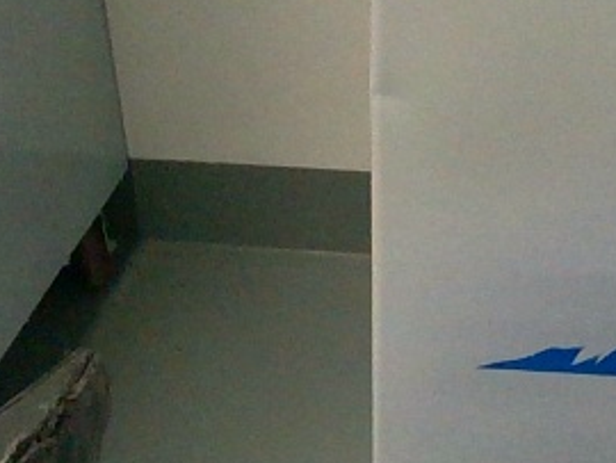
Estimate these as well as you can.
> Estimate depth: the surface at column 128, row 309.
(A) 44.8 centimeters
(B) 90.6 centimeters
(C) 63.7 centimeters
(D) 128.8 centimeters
B
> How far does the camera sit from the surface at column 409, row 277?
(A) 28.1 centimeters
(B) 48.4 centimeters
A
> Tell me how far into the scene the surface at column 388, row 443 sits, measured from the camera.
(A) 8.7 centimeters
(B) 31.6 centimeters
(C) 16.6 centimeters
B
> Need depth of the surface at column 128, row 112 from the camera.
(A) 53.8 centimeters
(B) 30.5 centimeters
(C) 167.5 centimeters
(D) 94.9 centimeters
D
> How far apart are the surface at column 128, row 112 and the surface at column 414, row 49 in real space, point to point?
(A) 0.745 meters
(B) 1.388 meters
A
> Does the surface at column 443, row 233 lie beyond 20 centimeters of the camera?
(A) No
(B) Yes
B
